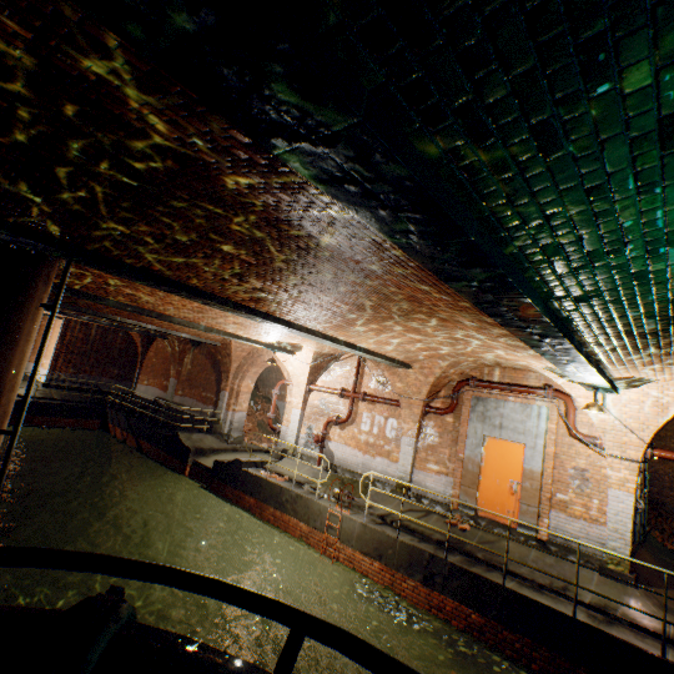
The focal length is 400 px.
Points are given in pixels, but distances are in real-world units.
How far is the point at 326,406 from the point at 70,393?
16108 millimetres

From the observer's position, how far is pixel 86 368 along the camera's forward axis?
2304cm

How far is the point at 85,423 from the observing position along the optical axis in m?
21.2

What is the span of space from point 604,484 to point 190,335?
15.2 m

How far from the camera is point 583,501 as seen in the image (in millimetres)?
9956

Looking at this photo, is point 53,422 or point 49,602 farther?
point 53,422

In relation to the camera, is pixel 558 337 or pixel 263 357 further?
pixel 263 357

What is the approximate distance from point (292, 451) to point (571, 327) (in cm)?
1258

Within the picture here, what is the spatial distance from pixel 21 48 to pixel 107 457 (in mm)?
22651

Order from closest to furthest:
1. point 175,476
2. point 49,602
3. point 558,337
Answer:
1. point 558,337
2. point 49,602
3. point 175,476

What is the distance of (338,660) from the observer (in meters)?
10.5

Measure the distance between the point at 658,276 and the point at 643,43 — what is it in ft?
8.49

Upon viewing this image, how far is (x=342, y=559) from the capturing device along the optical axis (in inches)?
434

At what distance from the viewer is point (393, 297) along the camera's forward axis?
6156 millimetres

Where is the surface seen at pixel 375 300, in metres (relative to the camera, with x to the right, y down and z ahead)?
(0.62, -0.62, 6.59)

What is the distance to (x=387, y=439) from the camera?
44.2 feet

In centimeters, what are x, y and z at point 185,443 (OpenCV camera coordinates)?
(-632, 440, 1654)

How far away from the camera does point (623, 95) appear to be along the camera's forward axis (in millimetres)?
1696

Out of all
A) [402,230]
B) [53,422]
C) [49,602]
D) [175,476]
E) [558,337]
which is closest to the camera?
[402,230]

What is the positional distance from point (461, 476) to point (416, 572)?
303 centimetres

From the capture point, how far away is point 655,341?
5.40 m

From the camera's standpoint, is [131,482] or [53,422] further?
[53,422]

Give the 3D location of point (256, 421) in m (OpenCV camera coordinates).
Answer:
(-4.53, 4.66, 22.36)
